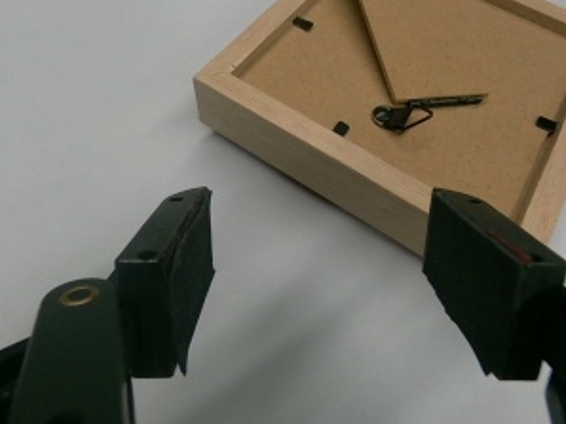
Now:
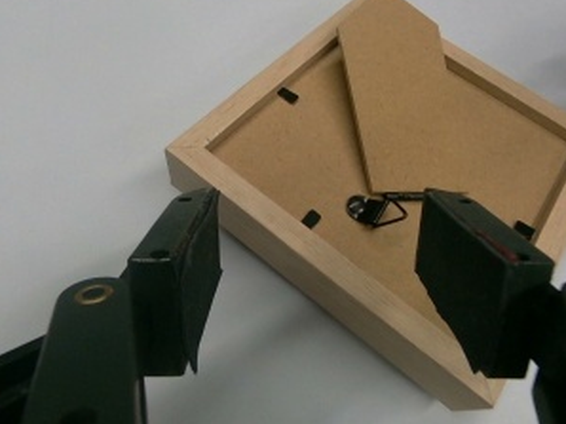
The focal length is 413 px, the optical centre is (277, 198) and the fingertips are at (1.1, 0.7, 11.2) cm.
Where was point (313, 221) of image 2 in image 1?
[343, 130]
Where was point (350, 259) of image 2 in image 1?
[383, 159]
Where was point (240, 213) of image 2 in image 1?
[271, 128]
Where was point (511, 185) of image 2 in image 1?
[529, 86]
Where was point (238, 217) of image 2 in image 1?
[270, 135]
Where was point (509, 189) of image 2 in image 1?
[528, 89]
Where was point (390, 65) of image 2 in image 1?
out of view
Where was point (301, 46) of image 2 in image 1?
out of view
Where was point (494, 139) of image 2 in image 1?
[508, 46]
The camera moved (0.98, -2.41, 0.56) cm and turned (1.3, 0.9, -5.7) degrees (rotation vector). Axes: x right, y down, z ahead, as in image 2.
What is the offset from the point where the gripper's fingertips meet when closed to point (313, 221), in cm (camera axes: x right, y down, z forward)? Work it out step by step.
Match in image 1: (343, 130)
Lens distortion: small
With the camera's turn undone = (343, 130) rotated by (-1.3, -0.9, 5.7) degrees = (342, 146)
Shift in y = 146 - 221 = -75 px
Pixels from centre = 146 - 198 = -52 px
Depth = (focal length · move down - pixels from centre · move ahead) / shift = (413 · (-2.41) - (-52) · 0.56) / (-75) = (-995.33 - (-29.12)) / (-75) = -966.21 / (-75) = 12.9 cm
Right of the camera = (x - centre x) · depth / focal length = (313 - 277) · 12.9 / 413 = 1.1 cm
Down from the camera = (y - centre y) · depth / focal length = (221 - 198) · 12.9 / 413 = 0.7 cm
From the fingertips = (right, down, depth) - fingertips = (1.1, 0.7, 12.9) - (1.1, 0.7, 11.2) = (0.0, 0.0, 1.7) cm
Would closing now pinch that exact spot? no
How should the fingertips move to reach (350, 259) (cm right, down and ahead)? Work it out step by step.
Match in image 1: (383, 159)
Lens distortion: small
With the camera's turn undone = (383, 159) rotated by (-1.3, -0.9, 5.7) degrees = (379, 179)
Shift in y = 179 - 259 = -80 px
Pixels from centre = 179 - 198 = -19 px
Depth = (focal length · move down - pixels from centre · move ahead) / shift = (413 · (-2.41) - (-19) · 0.56) / (-80) = (-995.33 - (-10.64)) / (-80) = -984.69 / (-80) = 12.3 cm
Right of the camera = (x - centre x) · depth / focal length = (350 - 277) · 12.3 / 413 = 2.2 cm
Down from the camera = (y - centre y) · depth / focal length = (259 - 198) · 12.3 / 413 = 1.8 cm
From the fingertips = (right, down, depth) - fingertips = (2.2, 1.8, 12.3) - (1.1, 0.7, 11.2) = (1.1, 1.1, 1.1) cm
Would closing now pinch that exact spot? maybe
